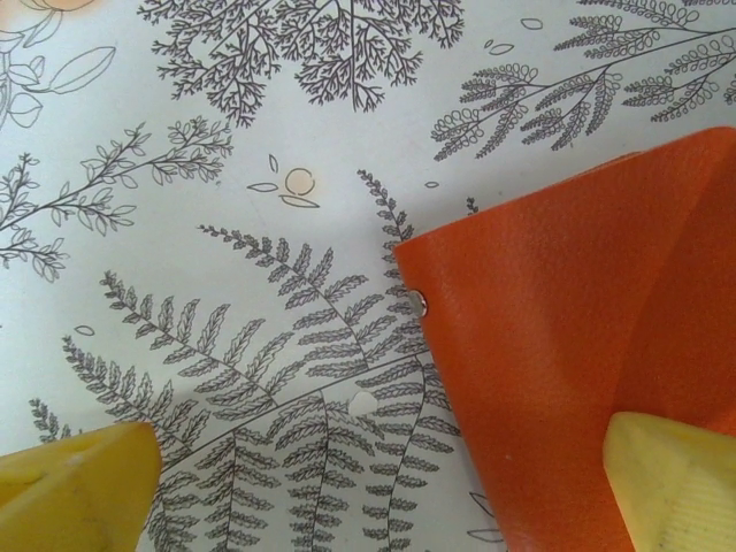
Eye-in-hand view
Does the orange folding card holder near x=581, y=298 lie left or right of the jaws?
right
How far does the hand have to reach forward to get level with the orange folding card holder in millimeters?
13 millimetres
Vertical misalignment, gripper frame, to the orange folding card holder: how much and which way in millimeters?
up by 27 millimetres
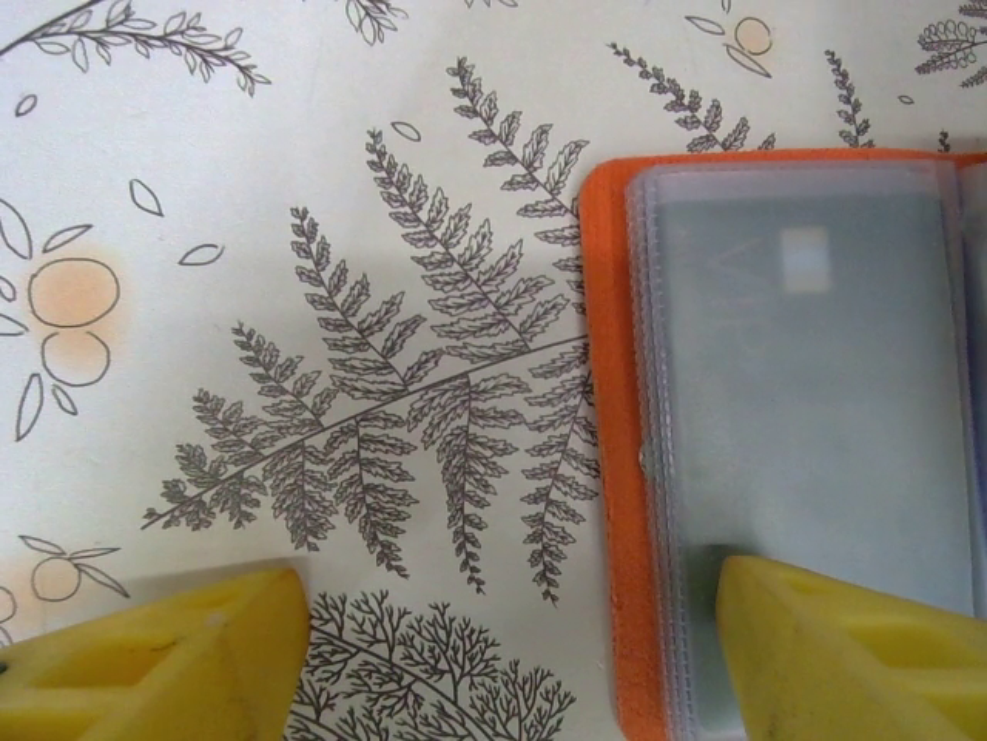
Does the orange cover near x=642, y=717 lie left or right of the jaws?
right
Vertical misalignment, gripper frame, to the orange cover: how much and which way in millimeters?
down by 24 millimetres
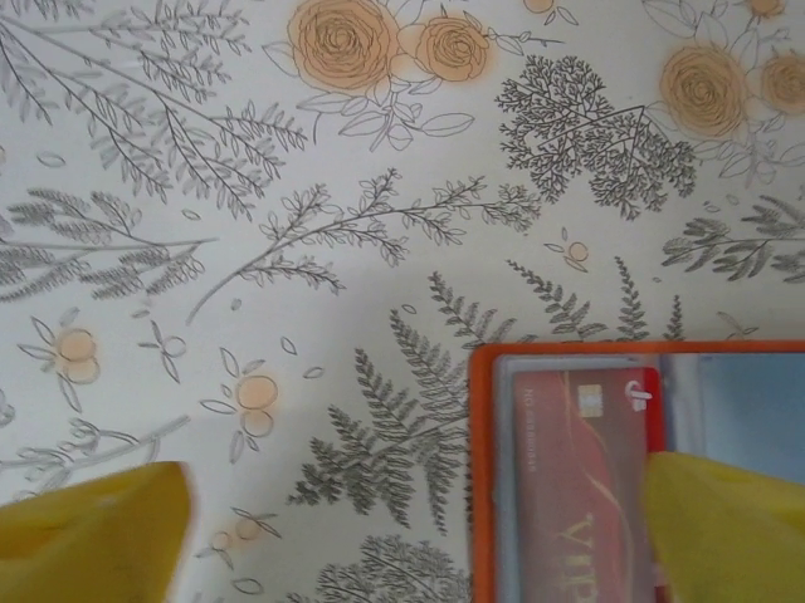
Does the red credit card lie left or right of the jaws?
right
